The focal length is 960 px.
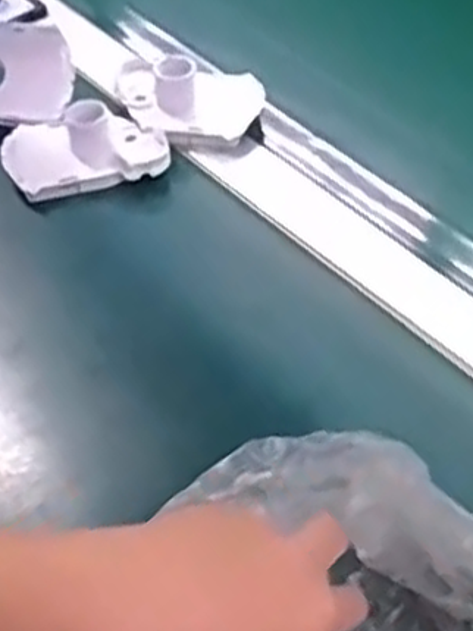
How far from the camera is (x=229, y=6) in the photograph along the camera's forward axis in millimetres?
1442

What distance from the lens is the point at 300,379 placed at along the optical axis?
1.702ft

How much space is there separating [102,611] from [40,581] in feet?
0.074

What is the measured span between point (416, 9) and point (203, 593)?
1.112 metres

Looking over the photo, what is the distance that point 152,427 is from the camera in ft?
1.631

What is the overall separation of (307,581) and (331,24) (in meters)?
1.159

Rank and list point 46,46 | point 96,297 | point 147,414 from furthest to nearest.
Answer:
point 46,46 > point 96,297 > point 147,414

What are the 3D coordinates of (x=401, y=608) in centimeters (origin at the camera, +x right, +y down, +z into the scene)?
(7.2, 12.6, 40.5)

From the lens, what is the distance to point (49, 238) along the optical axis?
0.592 m

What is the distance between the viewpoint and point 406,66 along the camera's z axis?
136.0 centimetres

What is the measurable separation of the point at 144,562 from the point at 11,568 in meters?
0.044

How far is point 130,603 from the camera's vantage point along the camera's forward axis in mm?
303

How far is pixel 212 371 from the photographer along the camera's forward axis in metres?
0.517

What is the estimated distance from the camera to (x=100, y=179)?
1.995 feet

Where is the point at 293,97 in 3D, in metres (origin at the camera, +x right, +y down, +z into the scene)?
(0.080, -0.308, 1.479)

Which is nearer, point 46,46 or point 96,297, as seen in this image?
point 96,297

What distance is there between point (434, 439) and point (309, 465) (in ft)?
0.332

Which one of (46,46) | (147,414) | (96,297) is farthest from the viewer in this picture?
(46,46)

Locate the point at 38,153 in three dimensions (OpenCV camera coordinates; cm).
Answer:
(-12.5, -10.0, 62.7)

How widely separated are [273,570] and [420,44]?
110.5cm

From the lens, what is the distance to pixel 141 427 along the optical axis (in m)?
0.498
